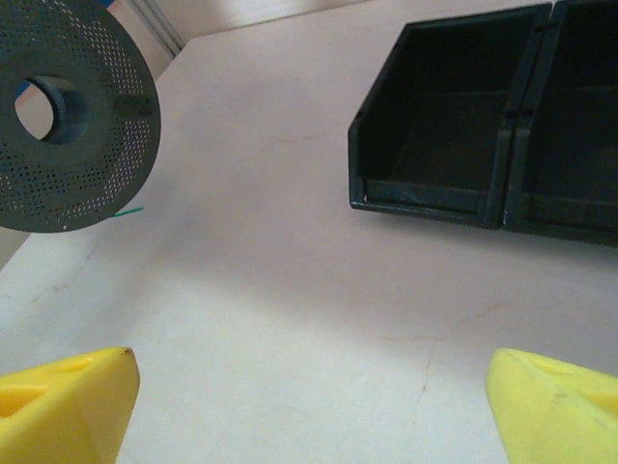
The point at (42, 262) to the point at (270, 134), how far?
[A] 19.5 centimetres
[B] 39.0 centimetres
B
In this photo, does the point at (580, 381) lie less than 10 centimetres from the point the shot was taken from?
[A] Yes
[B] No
A
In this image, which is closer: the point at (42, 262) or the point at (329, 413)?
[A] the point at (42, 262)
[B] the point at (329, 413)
B
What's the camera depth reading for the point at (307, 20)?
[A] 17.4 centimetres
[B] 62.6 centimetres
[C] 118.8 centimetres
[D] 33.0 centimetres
B
